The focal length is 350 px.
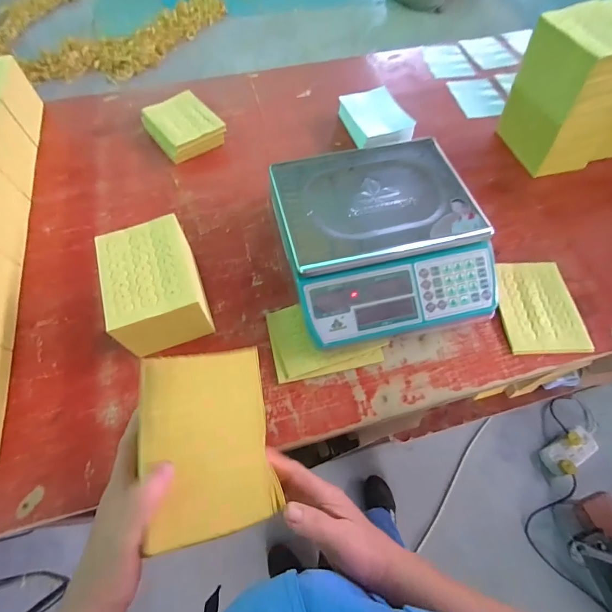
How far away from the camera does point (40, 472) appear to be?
46.5 centimetres

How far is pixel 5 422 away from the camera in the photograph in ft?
1.59

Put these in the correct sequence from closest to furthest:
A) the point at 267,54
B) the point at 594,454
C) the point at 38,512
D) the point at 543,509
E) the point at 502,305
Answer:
1. the point at 38,512
2. the point at 502,305
3. the point at 543,509
4. the point at 594,454
5. the point at 267,54

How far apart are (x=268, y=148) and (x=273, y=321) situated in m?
0.41

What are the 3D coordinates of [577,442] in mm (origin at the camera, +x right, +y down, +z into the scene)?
(977, 490, 1257)

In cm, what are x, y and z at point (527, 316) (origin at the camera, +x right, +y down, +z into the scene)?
(34.7, 1.6, 54.8)

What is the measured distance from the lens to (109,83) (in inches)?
89.09

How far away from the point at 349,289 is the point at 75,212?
0.55 m

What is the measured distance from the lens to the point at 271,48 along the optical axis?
237.4cm

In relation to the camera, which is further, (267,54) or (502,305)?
(267,54)

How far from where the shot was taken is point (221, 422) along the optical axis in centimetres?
33.4

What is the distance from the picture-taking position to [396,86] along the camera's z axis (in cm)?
89.3

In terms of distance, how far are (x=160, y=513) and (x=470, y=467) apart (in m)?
1.27

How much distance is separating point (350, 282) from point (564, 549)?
1.23 m

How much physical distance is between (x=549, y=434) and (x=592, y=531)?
1.089 feet

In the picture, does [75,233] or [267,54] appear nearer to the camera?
[75,233]

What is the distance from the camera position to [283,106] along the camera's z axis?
82.1 cm

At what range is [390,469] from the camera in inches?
49.07

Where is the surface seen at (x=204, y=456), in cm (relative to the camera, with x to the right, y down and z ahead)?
(-9.1, 13.6, 31.7)

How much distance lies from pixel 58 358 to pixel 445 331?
1.960 ft

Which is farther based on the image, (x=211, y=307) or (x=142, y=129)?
(x=142, y=129)

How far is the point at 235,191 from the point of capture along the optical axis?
0.69 metres

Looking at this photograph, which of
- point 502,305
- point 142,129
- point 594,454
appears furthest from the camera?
point 594,454
